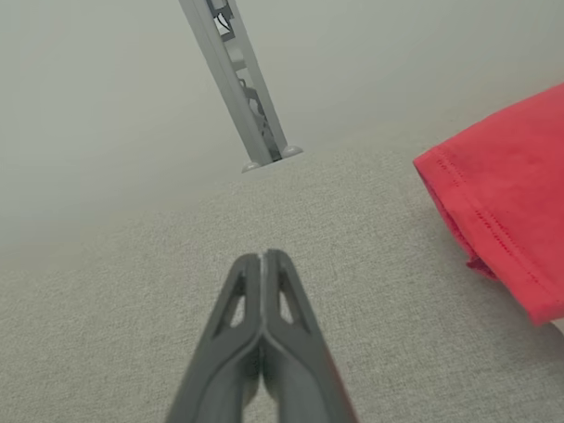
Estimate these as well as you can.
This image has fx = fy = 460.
Query: How far would I have to move to get from point column 506, row 253 to point column 140, row 138 in a straight line? Give it in centimetres. A rough figure will do. Leave out the unit.
Result: 67
Query: which one is more distant point column 225, row 201 or point column 505, row 132
Result: point column 225, row 201
Query: What depth would a depth sensor at the camera report for point column 394, row 164? Give it in centimetres. A rough figure will do. Leave out the unit.
Result: 40
Query: Figure out whether point column 21, row 133 or point column 506, row 253 is nearer the camera.
Result: point column 506, row 253
Query: Tell me the distance from the camera to point column 435, row 37. Give it in centimetres. A rough figure will do. Leave out the unit.
Result: 74
Query: How far back from the lens is point column 140, row 138? Give it in centimetres. A rough figure will do. Leave out the unit.
Result: 79
